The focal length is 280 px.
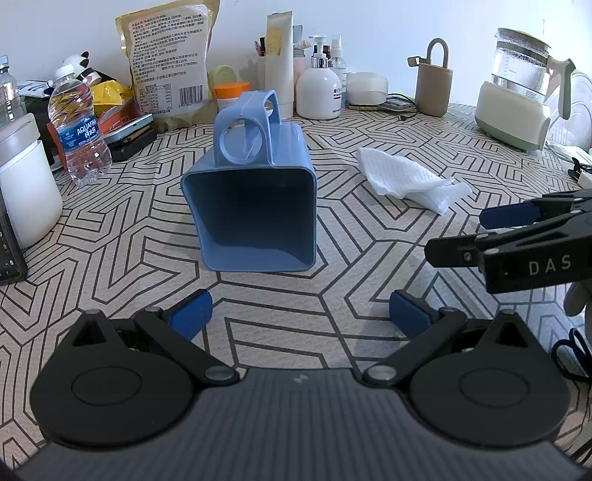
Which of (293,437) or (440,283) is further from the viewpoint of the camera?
(440,283)

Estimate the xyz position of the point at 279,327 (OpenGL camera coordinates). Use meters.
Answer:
(-0.014, -0.050, -0.148)

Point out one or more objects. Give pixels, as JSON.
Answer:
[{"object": "blue container", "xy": [255, 207]}]

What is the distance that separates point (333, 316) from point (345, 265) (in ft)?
0.14

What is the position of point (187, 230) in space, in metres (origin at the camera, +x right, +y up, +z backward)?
(-0.101, 0.008, -0.218)

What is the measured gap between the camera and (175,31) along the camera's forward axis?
0.30 m

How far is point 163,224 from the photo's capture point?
0.23 metres

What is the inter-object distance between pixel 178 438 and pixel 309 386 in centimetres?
3.2

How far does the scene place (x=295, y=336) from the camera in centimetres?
14.4

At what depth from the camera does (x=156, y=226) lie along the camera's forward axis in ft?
0.73

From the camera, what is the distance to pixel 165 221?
8.99 inches

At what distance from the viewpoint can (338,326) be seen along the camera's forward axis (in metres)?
0.15

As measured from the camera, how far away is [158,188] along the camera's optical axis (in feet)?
0.89

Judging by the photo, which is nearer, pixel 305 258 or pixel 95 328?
pixel 95 328

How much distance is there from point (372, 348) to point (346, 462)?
0.11 meters

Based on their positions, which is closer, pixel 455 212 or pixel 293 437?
pixel 293 437

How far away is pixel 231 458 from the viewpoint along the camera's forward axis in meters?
0.04

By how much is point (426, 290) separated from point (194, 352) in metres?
0.15
